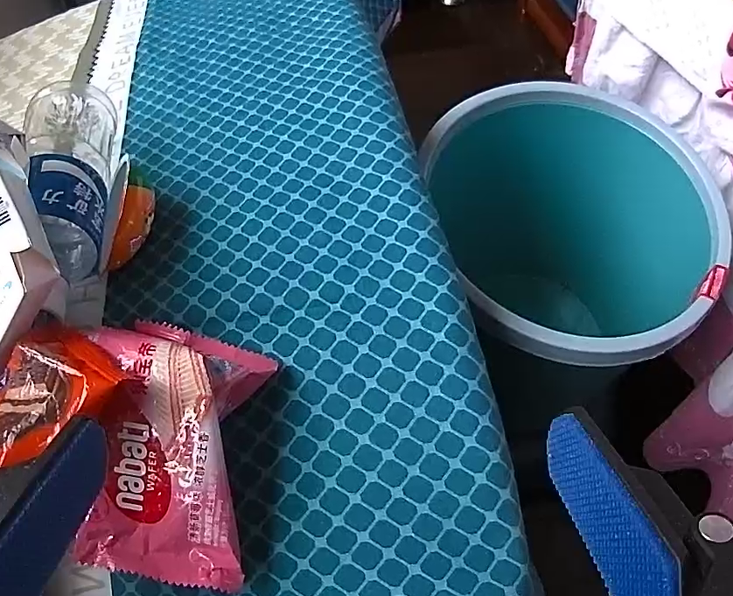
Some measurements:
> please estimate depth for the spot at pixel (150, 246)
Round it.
28 centimeters.
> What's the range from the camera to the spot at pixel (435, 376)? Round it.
23 centimeters.
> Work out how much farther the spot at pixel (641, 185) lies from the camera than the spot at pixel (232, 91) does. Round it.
6 centimeters.
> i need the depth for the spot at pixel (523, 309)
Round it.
53 centimeters.
